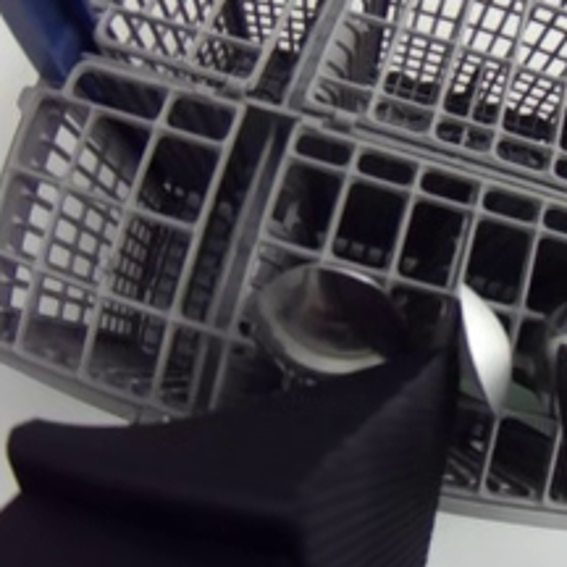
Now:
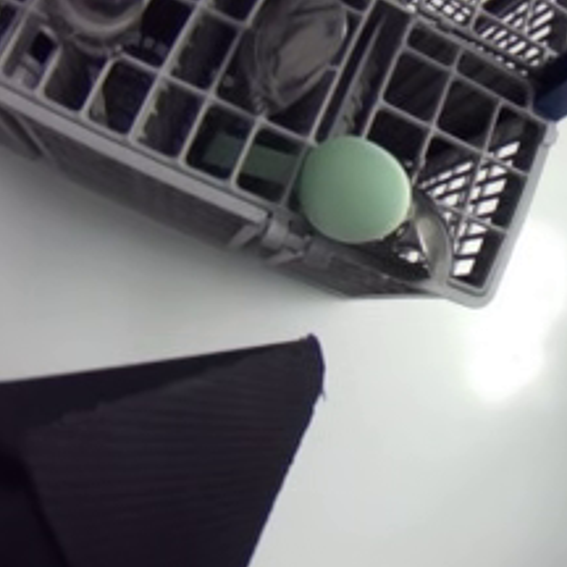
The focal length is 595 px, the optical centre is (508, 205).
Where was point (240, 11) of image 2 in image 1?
[502, 285]
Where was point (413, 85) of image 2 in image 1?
out of view
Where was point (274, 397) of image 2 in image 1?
on the gripper
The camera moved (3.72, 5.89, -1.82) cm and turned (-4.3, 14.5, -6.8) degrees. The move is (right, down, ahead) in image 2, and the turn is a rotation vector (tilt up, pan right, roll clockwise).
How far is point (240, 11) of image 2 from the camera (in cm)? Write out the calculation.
Match in image 1: (502, 285)
Lens distortion: too large to triangulate
Depth ≈ 15.0 cm
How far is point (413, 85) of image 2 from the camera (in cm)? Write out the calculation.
Match in image 1: out of view, so can't triangulate
Depth ≈ 17.9 cm
